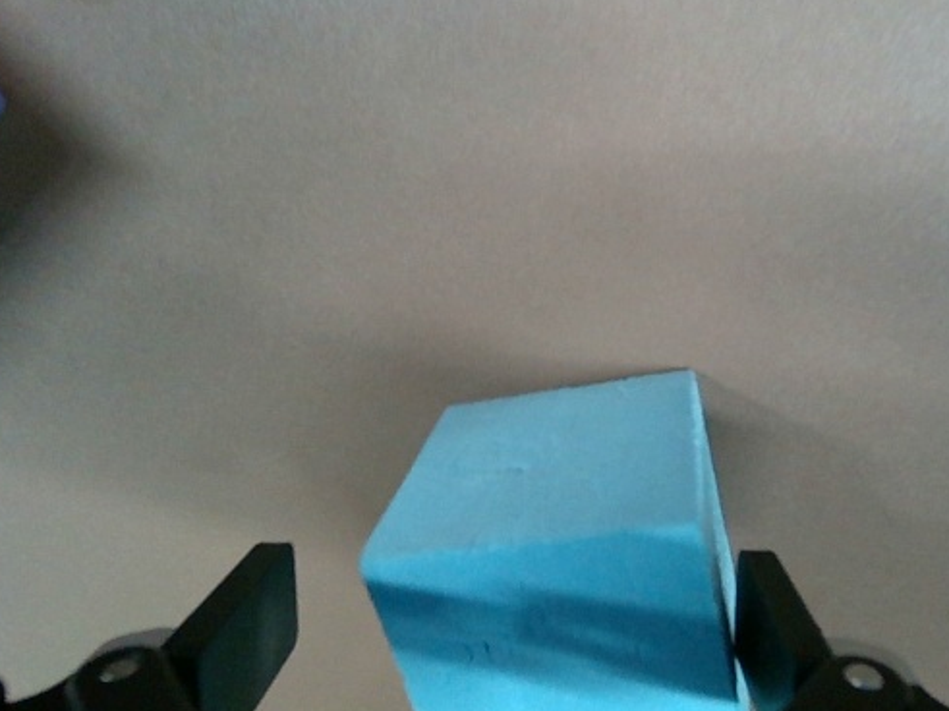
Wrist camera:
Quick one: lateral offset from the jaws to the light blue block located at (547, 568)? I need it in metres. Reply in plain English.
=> 0.008 m right.
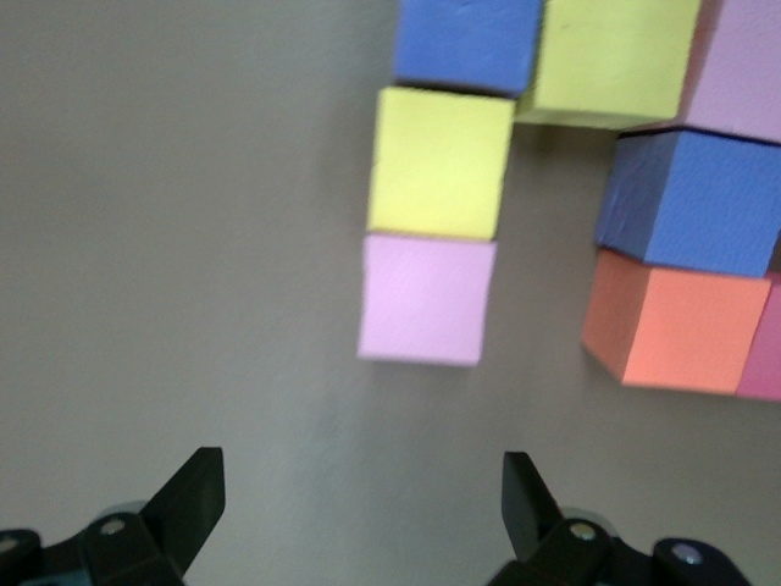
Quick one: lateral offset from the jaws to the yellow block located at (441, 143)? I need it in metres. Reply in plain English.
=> 0.031 m right.
